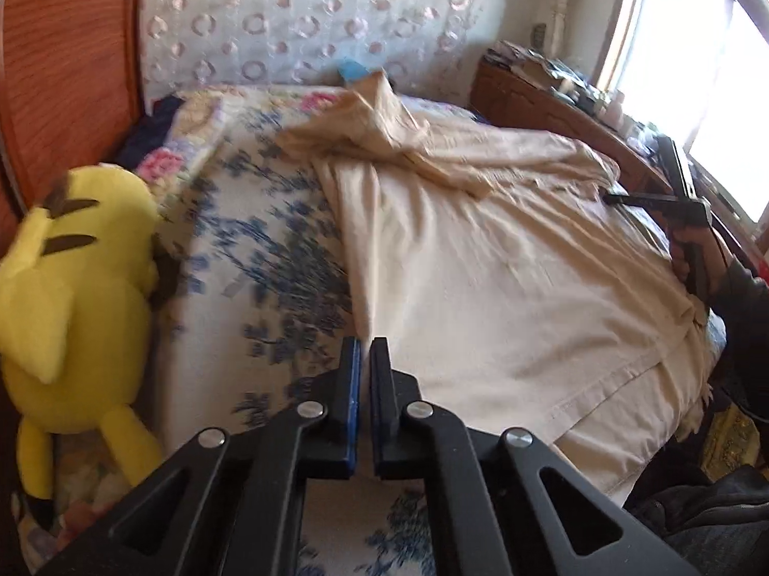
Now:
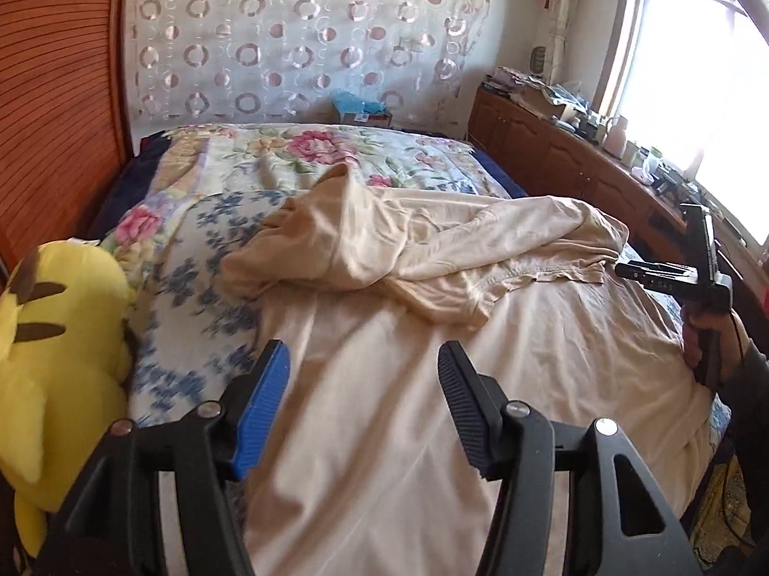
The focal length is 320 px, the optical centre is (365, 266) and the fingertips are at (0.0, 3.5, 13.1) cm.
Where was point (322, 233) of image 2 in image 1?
[362, 106]
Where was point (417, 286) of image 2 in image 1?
[435, 163]
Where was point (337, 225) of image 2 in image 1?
[373, 104]
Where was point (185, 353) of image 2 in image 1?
[246, 205]
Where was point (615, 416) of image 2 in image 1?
[613, 297]
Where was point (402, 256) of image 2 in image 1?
[423, 141]
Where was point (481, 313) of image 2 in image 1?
[491, 187]
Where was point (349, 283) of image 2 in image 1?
[382, 148]
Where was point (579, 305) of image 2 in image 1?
[575, 207]
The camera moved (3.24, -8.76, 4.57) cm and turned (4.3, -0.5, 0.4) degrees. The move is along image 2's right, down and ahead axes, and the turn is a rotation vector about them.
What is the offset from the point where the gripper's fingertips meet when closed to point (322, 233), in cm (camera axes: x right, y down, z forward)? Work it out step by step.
In image 1: (362, 106)
Lens distortion: too large to triangulate
Depth by eye ≈ 22.1 cm
Right of the camera = (x - centre x) · depth / focal length = (322 - 365) · 22.1 / 320 = -3.0 cm
Down from the camera = (y - centre y) · depth / focal length = (233 - 266) · 22.1 / 320 = -2.3 cm
Offset = (right, down, depth) - fingertips = (-3.0, -2.3, 22.1) - (0.0, 3.5, 13.1) = (-3.0, -5.8, 9.0) cm
Would the fingertips close on that exact spot? no
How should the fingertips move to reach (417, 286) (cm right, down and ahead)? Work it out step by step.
In image 1: (435, 163)
Lens distortion: small
With the camera's turn undone = (435, 163) rotated by (-4.3, 0.5, -0.4) degrees = (436, 188)
Parallax in y = 188 - 286 = -98 px
Pixels from centre = 188 - 266 = -78 px
Depth = (focal length · move down - pixels from centre · move ahead) / parallax = (320 · (-8.76) - (-78) · 4.57) / (-98) = (-2803.2 - (-356.46)) / (-98) = -2446.74 / (-98) = 25.0 cm
Right of the camera = (x - centre x) · depth / focal length = (417 - 365) · 25.0 / 320 = 4.1 cm
Down from the camera = (y - centre y) · depth / focal length = (286 - 266) · 25.0 / 320 = 1.6 cm
Offset = (right, down, depth) - fingertips = (4.1, 1.6, 25.0) - (0.0, 3.5, 13.1) = (4.1, -1.9, 11.9) cm
Would the fingertips close on that exact spot? no
